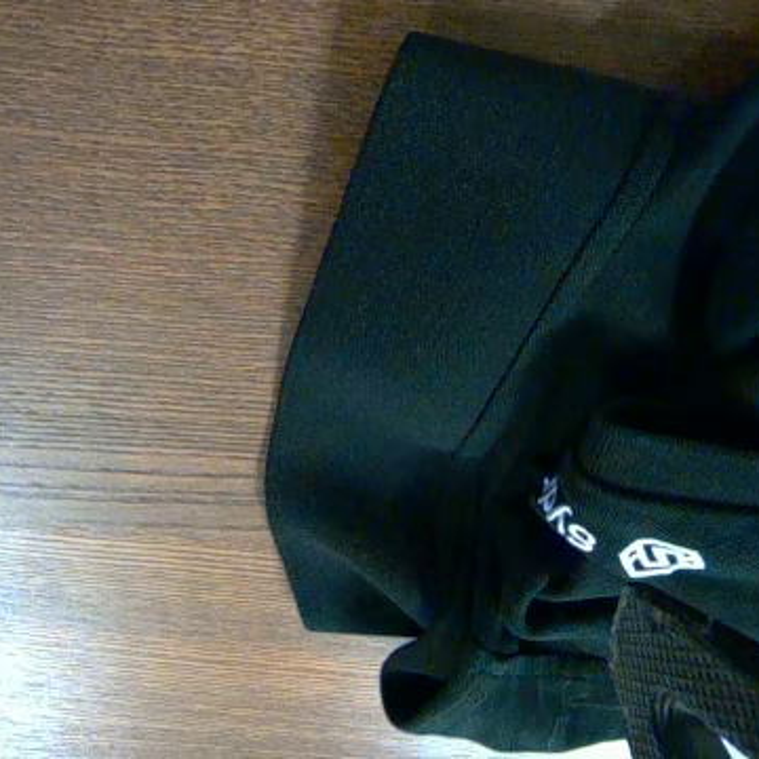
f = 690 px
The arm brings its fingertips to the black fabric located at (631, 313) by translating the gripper 85 mm right, 14 mm up and 86 mm forward.
